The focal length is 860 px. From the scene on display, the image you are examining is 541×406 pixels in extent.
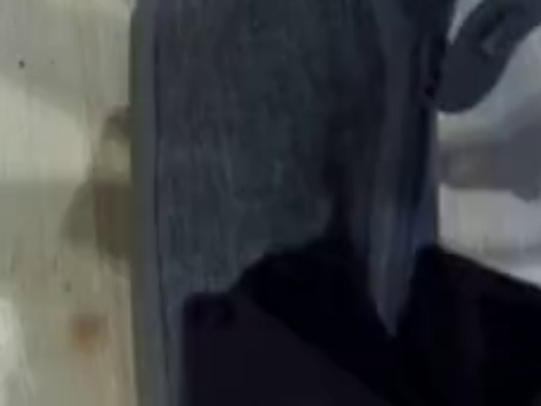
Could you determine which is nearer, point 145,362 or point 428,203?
point 428,203

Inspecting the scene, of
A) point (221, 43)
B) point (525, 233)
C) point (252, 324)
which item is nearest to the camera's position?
point (252, 324)

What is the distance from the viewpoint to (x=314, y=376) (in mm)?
146

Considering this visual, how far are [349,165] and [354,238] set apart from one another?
0.016 meters

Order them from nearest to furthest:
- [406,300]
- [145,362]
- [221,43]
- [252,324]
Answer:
[252,324] < [406,300] < [221,43] < [145,362]

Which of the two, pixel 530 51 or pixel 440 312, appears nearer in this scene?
pixel 440 312

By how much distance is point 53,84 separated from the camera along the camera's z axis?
0.264 meters

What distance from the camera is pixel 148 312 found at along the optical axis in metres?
0.253

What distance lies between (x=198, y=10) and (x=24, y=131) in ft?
0.261

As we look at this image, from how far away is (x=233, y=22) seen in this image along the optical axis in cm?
20.5

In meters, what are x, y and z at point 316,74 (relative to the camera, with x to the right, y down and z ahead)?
(0.010, -0.029, 0.197)

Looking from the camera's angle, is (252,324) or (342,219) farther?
(342,219)

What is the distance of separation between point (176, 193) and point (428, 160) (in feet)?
0.202

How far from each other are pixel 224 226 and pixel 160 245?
0.022 metres

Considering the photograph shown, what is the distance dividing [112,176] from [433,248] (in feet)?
0.373

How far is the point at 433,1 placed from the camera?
0.193 metres

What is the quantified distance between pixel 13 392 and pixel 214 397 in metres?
0.131

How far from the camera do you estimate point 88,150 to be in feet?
0.868

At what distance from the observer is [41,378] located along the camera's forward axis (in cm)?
25.2

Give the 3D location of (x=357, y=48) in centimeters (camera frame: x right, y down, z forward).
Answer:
(1.9, -3.4, 19.3)

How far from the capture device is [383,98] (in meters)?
0.192

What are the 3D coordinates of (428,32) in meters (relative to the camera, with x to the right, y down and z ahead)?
(0.033, -0.037, 0.191)

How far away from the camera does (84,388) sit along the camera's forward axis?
0.838ft
